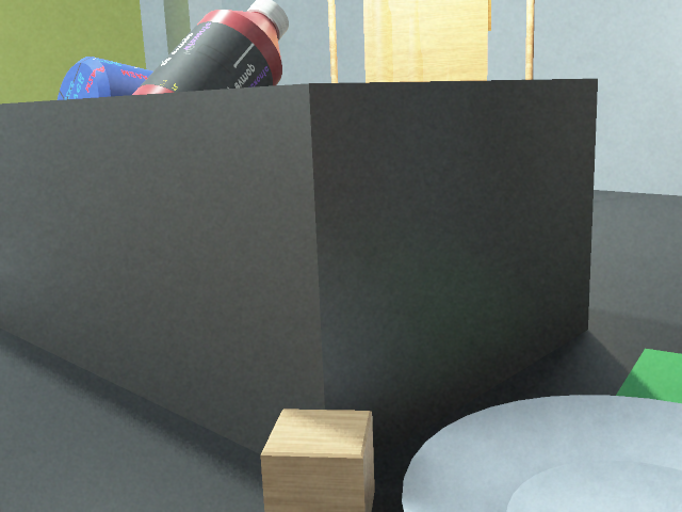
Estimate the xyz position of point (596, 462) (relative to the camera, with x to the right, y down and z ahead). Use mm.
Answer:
(112, 90, 304)

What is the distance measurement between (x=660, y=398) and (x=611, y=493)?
0.353 ft

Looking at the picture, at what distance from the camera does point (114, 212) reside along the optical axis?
1.258 feet

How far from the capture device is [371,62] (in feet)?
3.307

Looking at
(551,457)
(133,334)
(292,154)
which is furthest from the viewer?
(133,334)

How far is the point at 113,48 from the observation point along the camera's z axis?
2.427 m

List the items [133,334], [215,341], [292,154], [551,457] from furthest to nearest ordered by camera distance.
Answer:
[133,334]
[215,341]
[551,457]
[292,154]

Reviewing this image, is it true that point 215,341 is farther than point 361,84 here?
Yes

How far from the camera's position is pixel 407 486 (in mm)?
266

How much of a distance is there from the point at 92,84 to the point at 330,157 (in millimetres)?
300

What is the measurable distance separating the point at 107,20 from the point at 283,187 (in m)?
2.390

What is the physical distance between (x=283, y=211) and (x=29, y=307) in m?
0.293

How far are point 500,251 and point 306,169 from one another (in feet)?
0.502

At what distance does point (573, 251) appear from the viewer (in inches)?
17.75

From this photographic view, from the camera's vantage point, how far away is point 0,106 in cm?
46.2

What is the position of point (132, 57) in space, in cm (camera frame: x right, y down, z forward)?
(-74.6, -71.2, 247.9)

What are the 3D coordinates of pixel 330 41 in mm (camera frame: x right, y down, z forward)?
(-15, -320, 1030)

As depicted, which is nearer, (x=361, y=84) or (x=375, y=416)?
(x=361, y=84)

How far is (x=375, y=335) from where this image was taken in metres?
0.311

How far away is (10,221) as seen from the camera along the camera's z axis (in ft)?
1.600

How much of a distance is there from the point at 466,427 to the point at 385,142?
0.437 ft

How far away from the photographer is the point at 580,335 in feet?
1.550
